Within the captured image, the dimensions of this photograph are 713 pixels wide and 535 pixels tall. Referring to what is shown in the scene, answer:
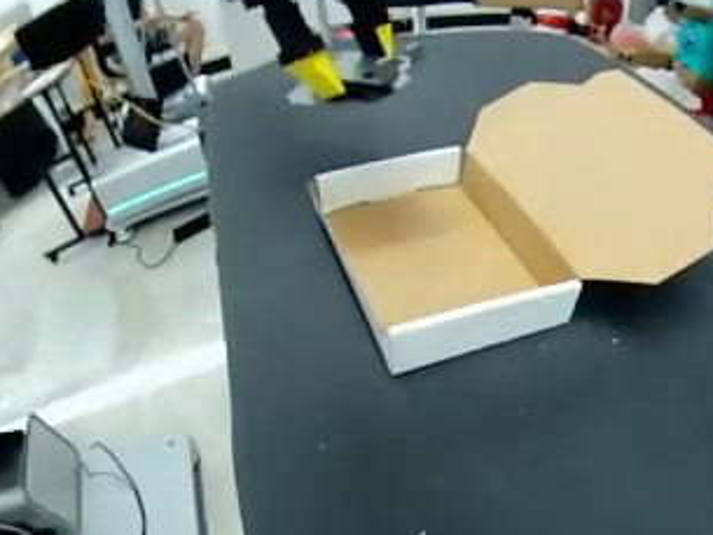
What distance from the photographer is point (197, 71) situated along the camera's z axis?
282.4 cm

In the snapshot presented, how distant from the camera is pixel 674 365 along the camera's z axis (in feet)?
1.000

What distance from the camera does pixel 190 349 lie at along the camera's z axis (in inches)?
54.25

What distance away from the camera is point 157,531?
885 mm

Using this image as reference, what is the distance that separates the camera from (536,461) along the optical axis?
0.268m

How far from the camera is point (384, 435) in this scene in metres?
0.294

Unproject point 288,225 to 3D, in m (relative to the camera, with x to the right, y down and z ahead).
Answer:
(-0.064, -0.042, 0.467)

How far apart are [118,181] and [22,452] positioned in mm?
1108

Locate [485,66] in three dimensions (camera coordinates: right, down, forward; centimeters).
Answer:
(19.5, -33.9, 73.8)

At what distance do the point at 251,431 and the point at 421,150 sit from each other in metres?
0.363

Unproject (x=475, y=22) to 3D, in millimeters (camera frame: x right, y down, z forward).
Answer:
(846, -1984, 3438)

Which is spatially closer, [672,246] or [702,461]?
[702,461]

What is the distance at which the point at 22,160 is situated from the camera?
2449 mm

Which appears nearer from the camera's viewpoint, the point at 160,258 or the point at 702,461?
the point at 702,461

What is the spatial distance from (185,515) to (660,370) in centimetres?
96.4

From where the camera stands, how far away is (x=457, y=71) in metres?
0.723

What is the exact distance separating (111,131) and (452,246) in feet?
7.769

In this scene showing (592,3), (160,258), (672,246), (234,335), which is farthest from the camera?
(592,3)

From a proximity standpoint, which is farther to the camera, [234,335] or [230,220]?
[230,220]

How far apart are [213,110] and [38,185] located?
2587 millimetres

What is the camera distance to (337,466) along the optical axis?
0.284 meters

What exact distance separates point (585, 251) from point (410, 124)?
1.072 feet

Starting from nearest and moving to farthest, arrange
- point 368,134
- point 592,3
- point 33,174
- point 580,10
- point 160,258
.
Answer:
point 368,134 → point 580,10 → point 160,258 → point 33,174 → point 592,3
